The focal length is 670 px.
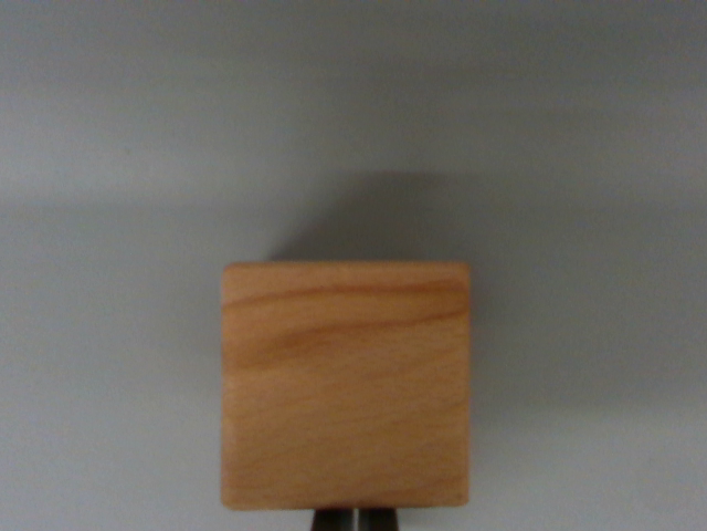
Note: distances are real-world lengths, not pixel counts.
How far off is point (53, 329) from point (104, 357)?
13 mm

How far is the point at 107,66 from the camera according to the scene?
15.6cm

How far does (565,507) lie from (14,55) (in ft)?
0.544

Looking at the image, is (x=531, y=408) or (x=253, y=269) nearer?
(x=253, y=269)

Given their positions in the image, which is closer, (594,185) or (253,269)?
(253,269)

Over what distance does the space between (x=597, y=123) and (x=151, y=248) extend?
0.358ft

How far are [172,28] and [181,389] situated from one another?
3.29 inches

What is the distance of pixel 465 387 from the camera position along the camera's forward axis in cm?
11.9

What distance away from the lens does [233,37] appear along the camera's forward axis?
15.7 centimetres

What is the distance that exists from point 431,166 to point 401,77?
0.86 inches

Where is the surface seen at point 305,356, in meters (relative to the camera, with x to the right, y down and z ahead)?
(-0.009, 0.015, 0.118)

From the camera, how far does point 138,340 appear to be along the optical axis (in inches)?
6.22

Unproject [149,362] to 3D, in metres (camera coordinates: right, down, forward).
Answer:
(-0.049, 0.021, 0.158)

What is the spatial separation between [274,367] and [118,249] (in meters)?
0.061

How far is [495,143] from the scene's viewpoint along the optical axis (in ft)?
0.528

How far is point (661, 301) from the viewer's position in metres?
0.164

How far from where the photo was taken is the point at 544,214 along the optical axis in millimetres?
162

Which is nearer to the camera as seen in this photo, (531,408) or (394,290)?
(394,290)

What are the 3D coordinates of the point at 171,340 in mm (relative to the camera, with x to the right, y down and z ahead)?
(-44, 16, 158)

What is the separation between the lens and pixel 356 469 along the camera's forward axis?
0.119 metres

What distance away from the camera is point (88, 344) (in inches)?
6.20
